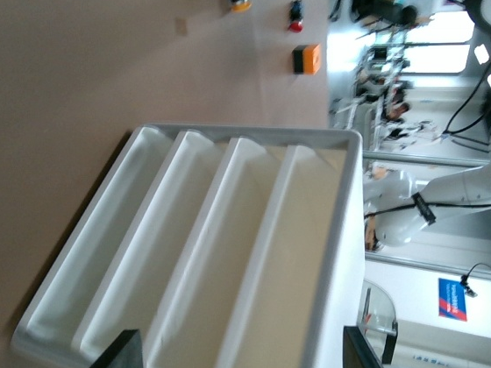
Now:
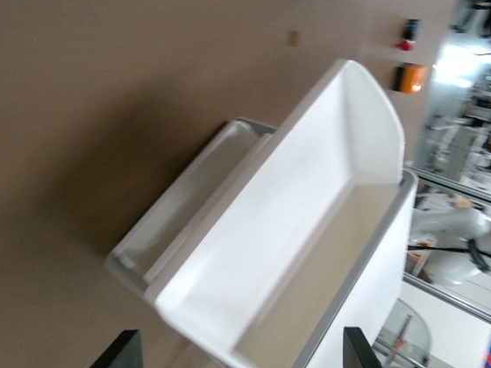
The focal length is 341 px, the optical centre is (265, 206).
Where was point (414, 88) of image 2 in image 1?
[315, 67]
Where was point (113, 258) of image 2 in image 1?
[23, 334]
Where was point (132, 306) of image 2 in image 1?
out of view
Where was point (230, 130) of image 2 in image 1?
[137, 140]
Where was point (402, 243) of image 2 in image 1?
[360, 213]
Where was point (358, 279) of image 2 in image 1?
[335, 261]
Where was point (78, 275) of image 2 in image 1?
out of view
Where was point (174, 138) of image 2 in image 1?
[68, 162]
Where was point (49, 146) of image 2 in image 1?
out of view
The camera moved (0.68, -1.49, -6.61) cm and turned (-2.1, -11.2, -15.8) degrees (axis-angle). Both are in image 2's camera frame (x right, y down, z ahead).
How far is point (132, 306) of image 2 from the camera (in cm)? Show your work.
In image 1: out of view, so can't triangulate
Depth by eye: about 50.4 cm
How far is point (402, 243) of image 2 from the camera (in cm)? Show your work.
In image 1: (360, 213)
Lens distortion: small
Corrected for the turn = (360, 213) rotated by (2.1, 11.2, 15.8) degrees = (432, 238)
Disparity in x = 432 - 402 = 30 px
Pixels from centre = 432 - 265 = 167 px
Depth = (focal length * move right - pixels from centre * move ahead) / disparity = (341 * 0.68 - 167 * (-6.61)) / 30 = (231.88 - (-1103.87)) / 30 = 1335.75 / 30 = 44.5 cm
